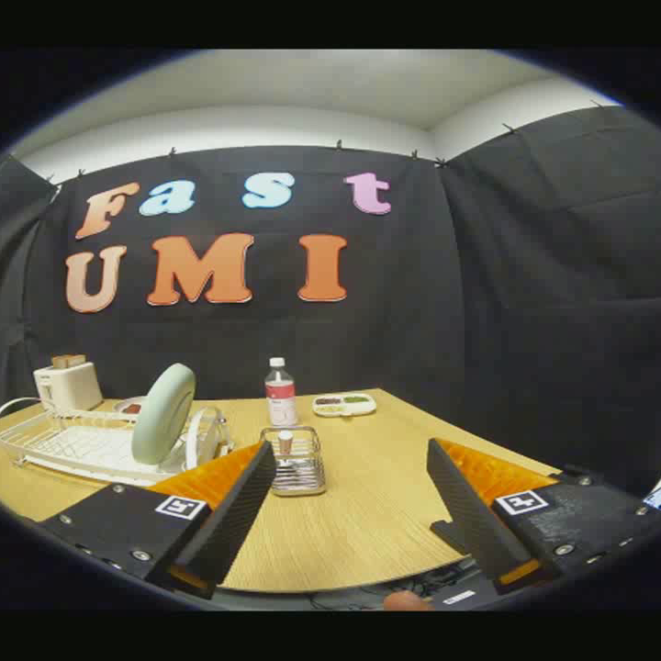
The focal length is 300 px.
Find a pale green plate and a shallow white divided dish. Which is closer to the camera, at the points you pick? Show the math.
Pale green plate: at (162, 412), depth ≈ 28.7 cm
Shallow white divided dish: at (343, 404), depth ≈ 74.8 cm
Comparison: 28.7 < 74.8
Closer: pale green plate
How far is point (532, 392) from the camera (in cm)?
77.3
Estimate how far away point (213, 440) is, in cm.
42.9
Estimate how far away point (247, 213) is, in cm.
87.4
